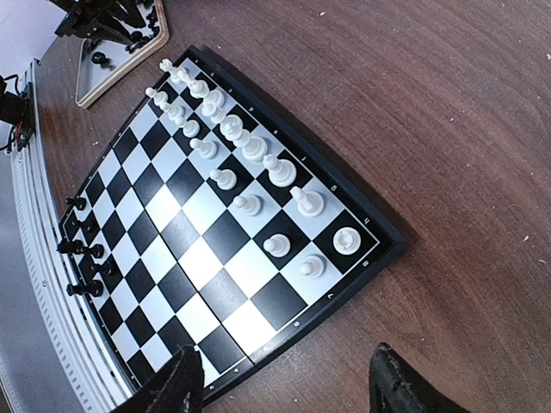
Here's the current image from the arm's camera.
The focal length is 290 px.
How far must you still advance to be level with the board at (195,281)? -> Projected onto the approach axis, the distance from the fingertips to the board at (195,281) comes to 4.6 in.
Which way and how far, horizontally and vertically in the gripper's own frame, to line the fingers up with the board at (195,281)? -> To center the board at (195,281) on the tool axis, the gripper moves 2.7 in left and 2.3 in down.
